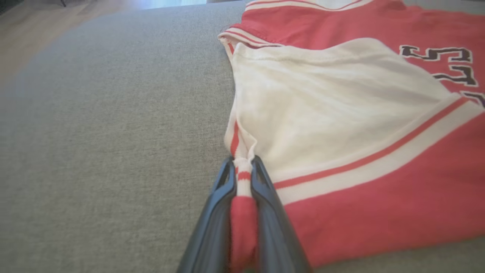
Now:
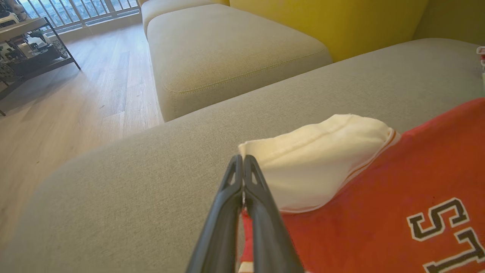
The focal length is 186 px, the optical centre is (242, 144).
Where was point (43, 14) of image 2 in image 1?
out of view
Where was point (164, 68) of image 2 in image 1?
out of view
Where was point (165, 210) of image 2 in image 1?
[176, 49]
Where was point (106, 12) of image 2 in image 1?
out of view
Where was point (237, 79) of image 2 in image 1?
out of view
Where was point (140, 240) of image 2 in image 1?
[142, 65]
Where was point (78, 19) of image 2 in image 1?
out of view
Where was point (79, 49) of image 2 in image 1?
out of view
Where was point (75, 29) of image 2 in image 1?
out of view
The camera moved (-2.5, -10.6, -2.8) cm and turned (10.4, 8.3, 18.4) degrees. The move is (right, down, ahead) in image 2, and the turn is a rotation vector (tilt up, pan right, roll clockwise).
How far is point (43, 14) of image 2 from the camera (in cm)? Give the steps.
Match in image 1: out of view, so can't triangulate
Estimated depth ≈ 246.6 cm
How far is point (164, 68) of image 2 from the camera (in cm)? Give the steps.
Match in image 1: out of view, so can't triangulate
Estimated depth ≈ 59.0 cm
